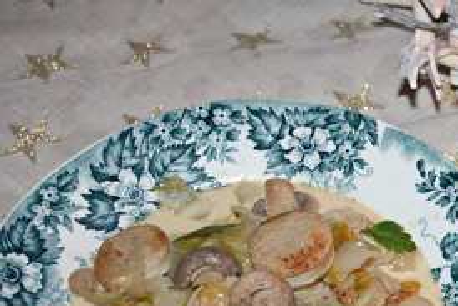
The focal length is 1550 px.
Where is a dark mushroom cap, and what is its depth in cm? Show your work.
Pixel: (204, 266)
Edge pixels: (171, 275), (236, 260)
Apparent size = √((236 − 171)² + (275 − 260)²) = 67 px
Real size ≈ 3.1 cm
Distance from the camera = focal length × real size / apparent size = 1550 × 3.1 / 67 = 71.7 cm
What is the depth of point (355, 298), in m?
0.72
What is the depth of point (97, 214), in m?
0.76
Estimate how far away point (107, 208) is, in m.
0.76
